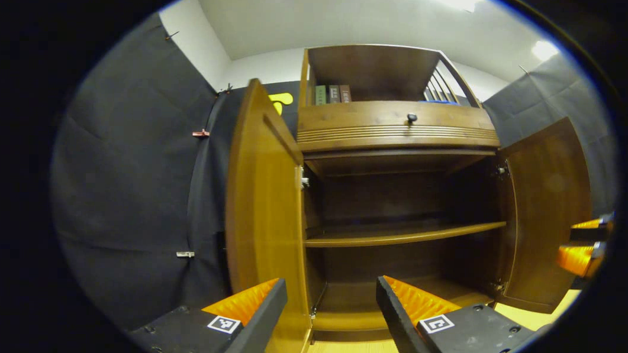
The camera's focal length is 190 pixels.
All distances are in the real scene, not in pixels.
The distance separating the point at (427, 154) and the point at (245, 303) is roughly 47.0 cm.
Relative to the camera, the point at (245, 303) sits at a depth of 9.0 cm.
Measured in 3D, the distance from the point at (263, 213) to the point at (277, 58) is 216.4 cm.
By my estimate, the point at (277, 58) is 168.7 cm from the camera.
